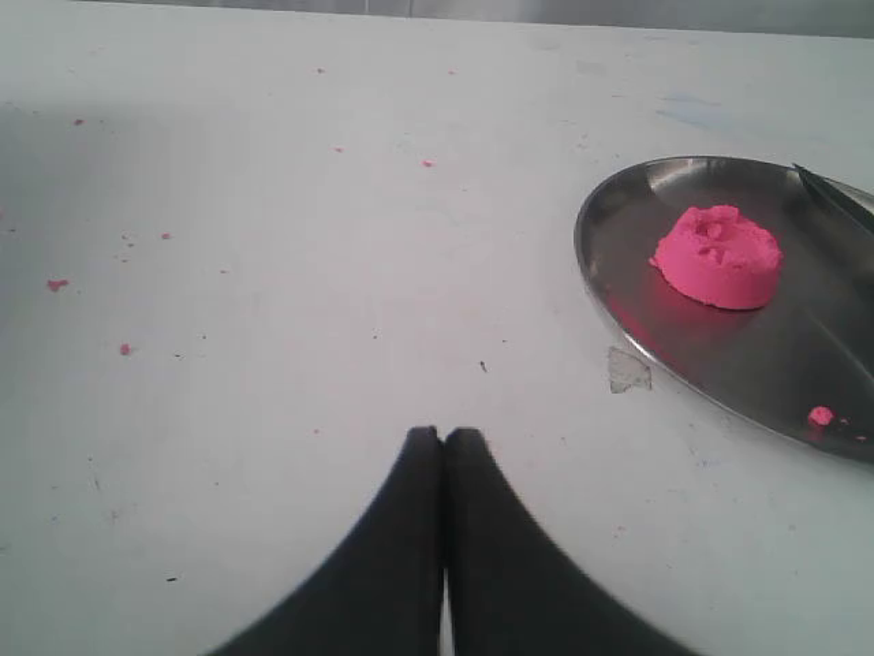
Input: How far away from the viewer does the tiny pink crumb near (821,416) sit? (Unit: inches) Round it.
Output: About 12 inches from the camera.
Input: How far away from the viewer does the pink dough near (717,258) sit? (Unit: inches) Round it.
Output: About 14 inches from the camera.
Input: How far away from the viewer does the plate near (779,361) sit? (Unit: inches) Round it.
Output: About 13 inches from the camera.
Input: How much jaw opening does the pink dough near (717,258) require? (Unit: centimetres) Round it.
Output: Maybe 6 centimetres.
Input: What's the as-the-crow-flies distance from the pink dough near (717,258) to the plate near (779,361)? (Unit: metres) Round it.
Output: Around 0.06 metres, point to point.
